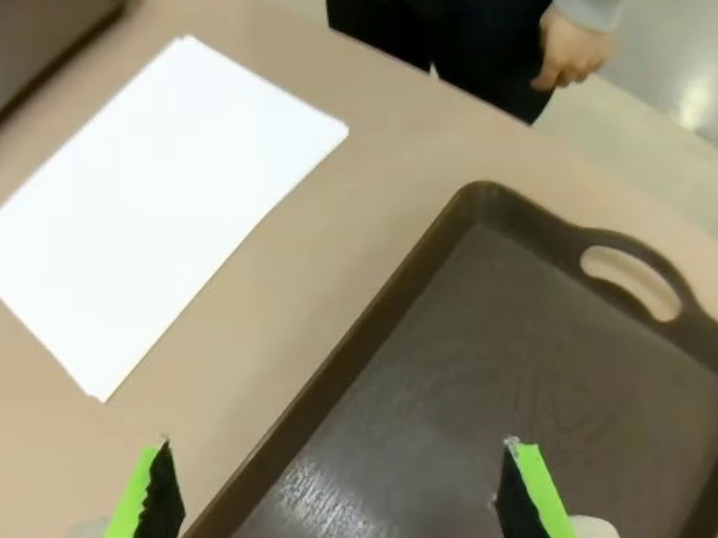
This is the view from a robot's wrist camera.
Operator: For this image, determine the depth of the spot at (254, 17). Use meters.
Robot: Roughly 0.559 m.
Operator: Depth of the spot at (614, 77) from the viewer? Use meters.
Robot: Roughly 1.656 m.
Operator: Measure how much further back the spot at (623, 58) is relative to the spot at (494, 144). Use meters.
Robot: Roughly 1.218 m.
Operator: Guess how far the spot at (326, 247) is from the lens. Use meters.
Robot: Roughly 0.442 m.
